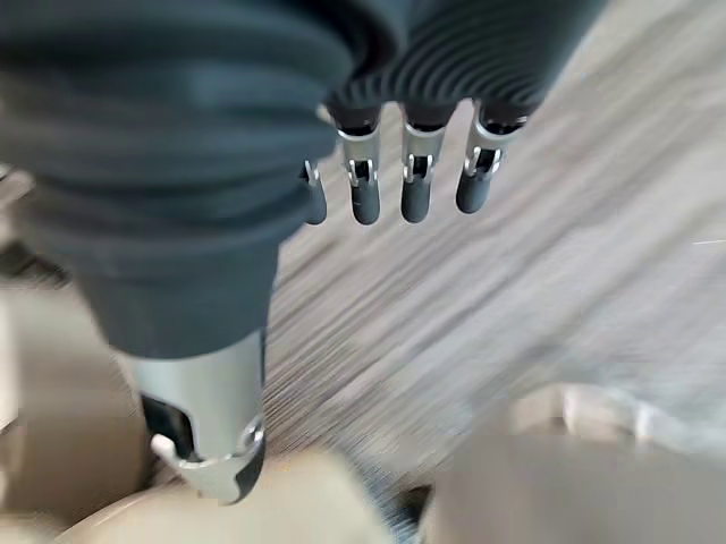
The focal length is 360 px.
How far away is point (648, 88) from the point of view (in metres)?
0.63

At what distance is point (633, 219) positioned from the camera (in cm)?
57.3

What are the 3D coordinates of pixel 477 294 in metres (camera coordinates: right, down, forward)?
(0.222, 0.008, 0.607)

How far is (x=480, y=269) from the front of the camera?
61.9 centimetres

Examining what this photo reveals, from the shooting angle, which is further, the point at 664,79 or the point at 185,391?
the point at 664,79

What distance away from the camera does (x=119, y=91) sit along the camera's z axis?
0.110 ft

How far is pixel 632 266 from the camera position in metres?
0.55

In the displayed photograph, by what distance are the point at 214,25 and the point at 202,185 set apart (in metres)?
0.02

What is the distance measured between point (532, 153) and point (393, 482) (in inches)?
24.29

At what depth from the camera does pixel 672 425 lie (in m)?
0.47

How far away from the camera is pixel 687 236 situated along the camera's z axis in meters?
0.54

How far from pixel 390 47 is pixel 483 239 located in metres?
0.63

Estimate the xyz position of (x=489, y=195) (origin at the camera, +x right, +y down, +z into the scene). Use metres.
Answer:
(0.262, -0.172, 0.656)

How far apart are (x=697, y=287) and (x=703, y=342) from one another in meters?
0.08

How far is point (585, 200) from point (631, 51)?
32.9 centimetres

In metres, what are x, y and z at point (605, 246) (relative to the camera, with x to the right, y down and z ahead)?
(0.413, -0.068, 0.573)

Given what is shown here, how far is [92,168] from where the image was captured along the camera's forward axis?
38mm

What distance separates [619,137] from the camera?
0.62 metres

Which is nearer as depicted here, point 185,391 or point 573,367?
point 185,391

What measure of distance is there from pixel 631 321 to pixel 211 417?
64.2cm

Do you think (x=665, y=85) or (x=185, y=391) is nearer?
(x=185, y=391)
